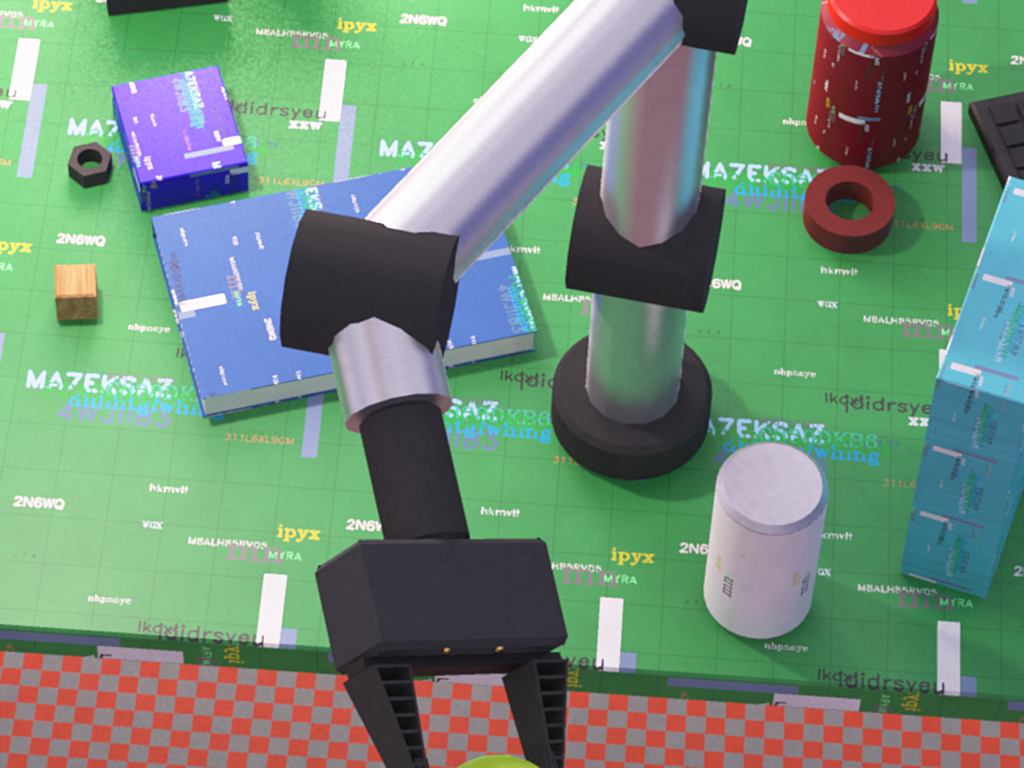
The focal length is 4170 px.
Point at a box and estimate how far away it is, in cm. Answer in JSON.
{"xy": [180, 138], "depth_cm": 270.4}
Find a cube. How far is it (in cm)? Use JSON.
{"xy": [76, 292], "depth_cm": 263.5}
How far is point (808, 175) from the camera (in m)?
2.740
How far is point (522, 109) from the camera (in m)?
2.237
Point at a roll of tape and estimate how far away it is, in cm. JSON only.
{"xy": [854, 189], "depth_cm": 271.9}
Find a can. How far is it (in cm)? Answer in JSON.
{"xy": [765, 539], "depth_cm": 243.6}
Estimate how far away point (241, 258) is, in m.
2.660
